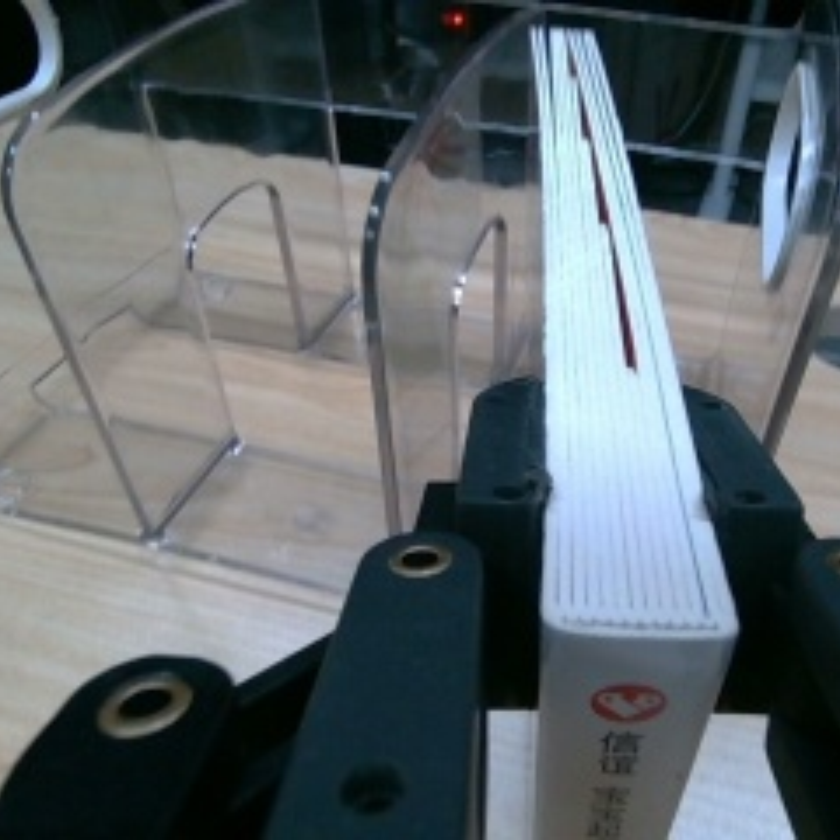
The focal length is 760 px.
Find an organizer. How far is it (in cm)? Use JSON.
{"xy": [141, 376], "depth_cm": 20.5}
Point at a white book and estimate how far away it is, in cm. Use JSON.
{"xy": [635, 596], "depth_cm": 7.2}
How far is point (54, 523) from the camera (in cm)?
23.5
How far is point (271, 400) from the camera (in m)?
0.28
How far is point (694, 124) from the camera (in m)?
0.24
